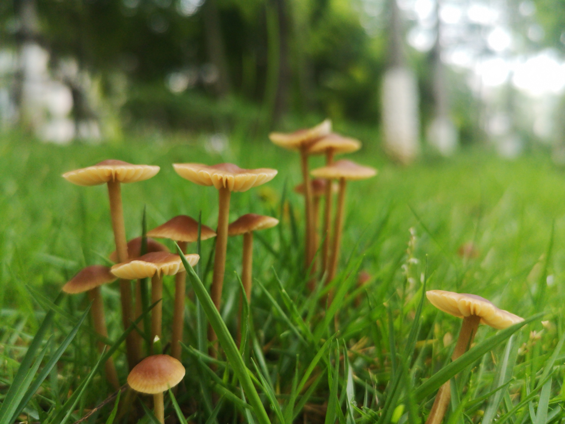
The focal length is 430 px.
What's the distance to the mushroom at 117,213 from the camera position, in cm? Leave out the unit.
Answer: 12.6
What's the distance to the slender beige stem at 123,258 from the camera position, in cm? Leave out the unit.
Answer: 12.3
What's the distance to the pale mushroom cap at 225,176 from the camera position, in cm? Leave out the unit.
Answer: 11.8
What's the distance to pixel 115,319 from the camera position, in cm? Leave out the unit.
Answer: 15.7
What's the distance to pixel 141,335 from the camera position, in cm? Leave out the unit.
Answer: 12.5
